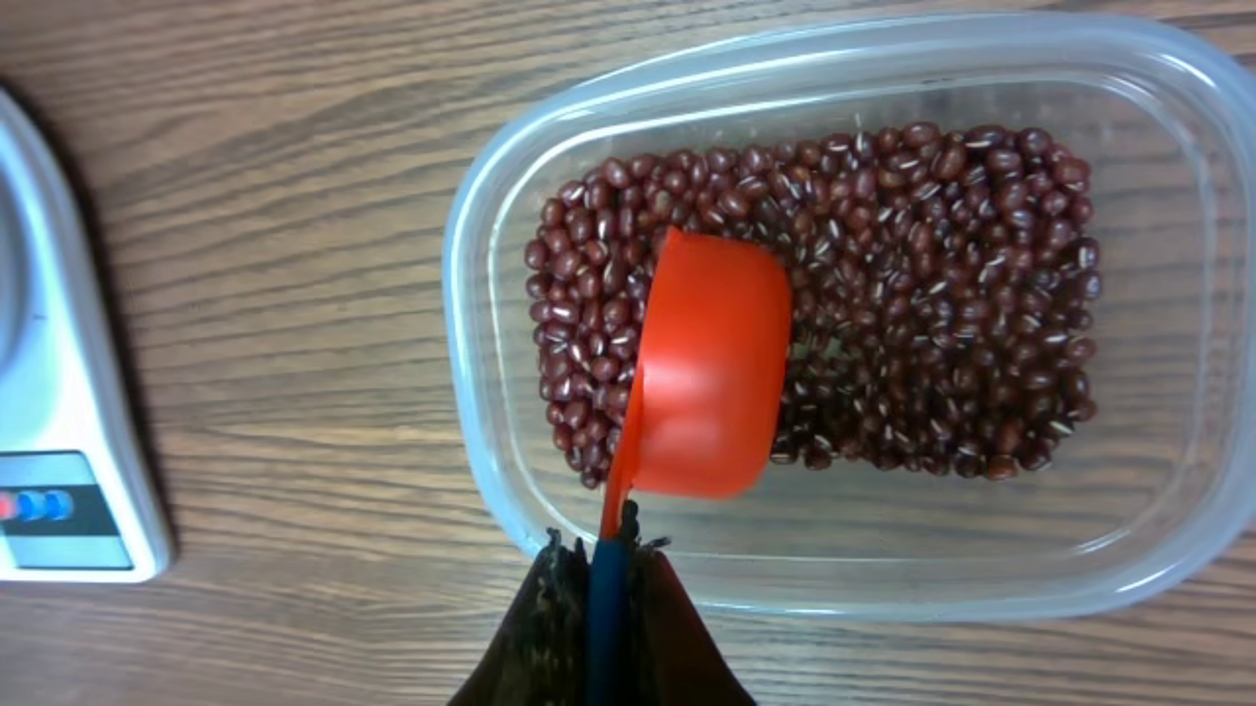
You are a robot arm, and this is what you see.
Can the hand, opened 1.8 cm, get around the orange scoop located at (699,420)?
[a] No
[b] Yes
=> [a]
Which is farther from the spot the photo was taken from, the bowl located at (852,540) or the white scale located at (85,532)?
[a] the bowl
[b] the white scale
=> [b]
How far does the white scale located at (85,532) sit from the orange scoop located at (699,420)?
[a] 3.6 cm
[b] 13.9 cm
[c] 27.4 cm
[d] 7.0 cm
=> [c]
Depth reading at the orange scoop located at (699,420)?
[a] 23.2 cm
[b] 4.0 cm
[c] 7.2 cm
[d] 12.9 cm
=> [d]
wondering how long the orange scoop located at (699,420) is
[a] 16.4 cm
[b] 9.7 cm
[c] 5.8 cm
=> [c]
